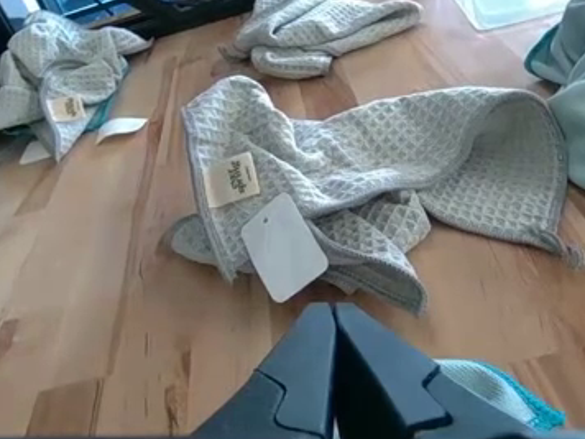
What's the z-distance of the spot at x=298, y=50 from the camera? 20.1 inches
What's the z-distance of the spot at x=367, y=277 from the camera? 10.4 inches
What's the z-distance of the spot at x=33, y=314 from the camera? 13.2 inches
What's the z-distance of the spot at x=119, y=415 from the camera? 10.2 inches
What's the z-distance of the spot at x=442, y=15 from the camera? 21.1 inches
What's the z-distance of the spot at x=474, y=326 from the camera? 9.8 inches
